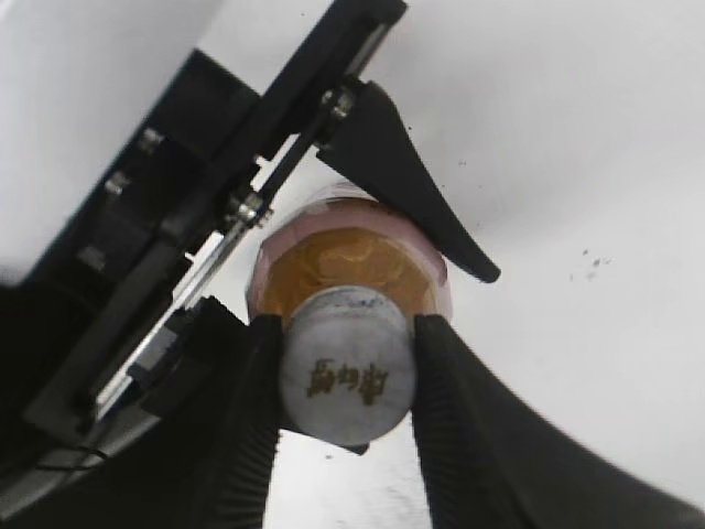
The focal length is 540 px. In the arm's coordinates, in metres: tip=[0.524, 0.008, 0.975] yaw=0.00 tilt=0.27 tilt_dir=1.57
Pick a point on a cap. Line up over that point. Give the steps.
Cap: pixel (345, 378)
Where the gripper would land: (350, 357)
Error right in the picture: about -0.001 m
Error up in the picture: about 0.002 m
Picture right, in the arm's axes = (cos(yaw), sin(yaw)) = (cos(0.00), sin(0.00)) = (1.000, 0.000)
Picture up, in the arm's axes = (-sin(yaw), cos(yaw)) = (0.000, 1.000)
Move = error right * picture right + error up * picture up = -0.001 * (1.000, 0.000) + 0.002 * (0.000, 1.000) = (-0.001, 0.002) m
New position = tip + move = (0.524, 0.008) + (-0.001, 0.002) = (0.523, 0.010) m
Distance to move = sqrt((-0.001)^2 + 0.002^2) = 0.002 m
Lined up to begin with (within 0.02 m)? 0.002 < 0.02, so yes
